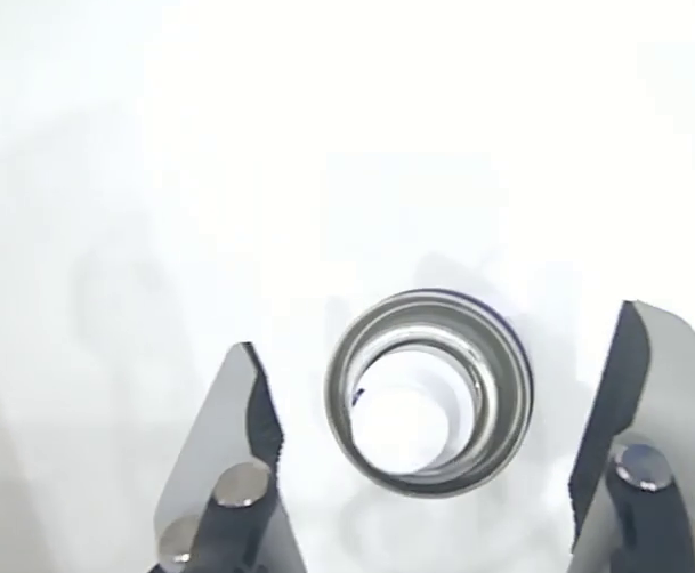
depth from camera for the surface at x=552, y=369
A) 18 mm
B) 39 mm
C) 85 mm
D) 184 mm
Answer: D
how far away is the surface at x=552, y=369 from the surface at x=362, y=260
A) 38 mm
B) 164 mm
C) 79 mm
D) 18 mm
Answer: C
Tell me how far into the scene the surface at x=134, y=39 sits, measured from the camera.
A) 234 mm
B) 143 mm
C) 87 mm
Answer: A
So how far is the surface at x=182, y=332 from the surface at x=660, y=101?
A) 417 mm
B) 196 mm
Answer: B
Between the surface at x=182, y=332 and the surface at x=660, y=101, which is at greater depth?
A) the surface at x=182, y=332
B) the surface at x=660, y=101
Answer: A
Tell me: the surface at x=207, y=335 or the surface at x=200, y=554, which is nearer the camera?
A) the surface at x=207, y=335
B) the surface at x=200, y=554
Answer: B
need distance the surface at x=207, y=335 to the surface at x=134, y=39
A) 76 mm
B) 118 mm
Answer: B
Please tell me the depth of the surface at x=362, y=260 as seen from the camera.
A) 206 mm
B) 112 mm
Answer: A
